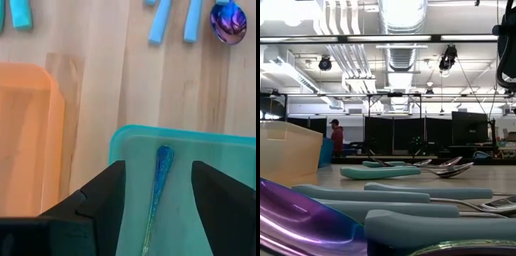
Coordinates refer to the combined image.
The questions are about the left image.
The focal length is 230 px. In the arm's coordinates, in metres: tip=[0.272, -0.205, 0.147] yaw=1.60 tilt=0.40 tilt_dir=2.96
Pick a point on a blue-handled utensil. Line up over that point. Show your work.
Blue-handled utensil: pixel (156, 186)
Going straight down, the gripper lands at: (136, 153)
Offset right in the picture ≈ 0.023 m
Offset up in the picture ≈ -0.038 m
Picture right, in the arm's axes = (cos(yaw), sin(yaw)) = (cos(1.60), sin(1.60)) = (-0.029, 1.000)
Picture up, in the arm's axes = (-sin(yaw), cos(yaw)) = (-1.000, -0.029)
Move = offset right · picture right + offset up · picture up = 0.023 · (-0.029, 1.000) + (-0.038) · (-1.000, -0.029) = (0.037, 0.024) m
New position = tip + move = (0.272, -0.205) + (0.037, 0.024) = (0.309, -0.181) m
Length of the move = √(0.037² + 0.024²) = 0.044 m
Lined up before the move (within 0.02 m)? 0.044 ≥ 0.02, so no
